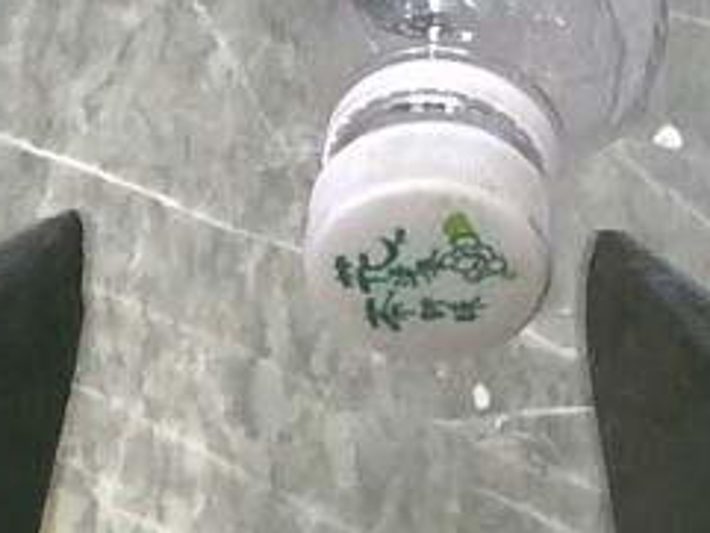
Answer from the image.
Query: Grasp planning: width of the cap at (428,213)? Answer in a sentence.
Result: It measures about 3.0 cm.
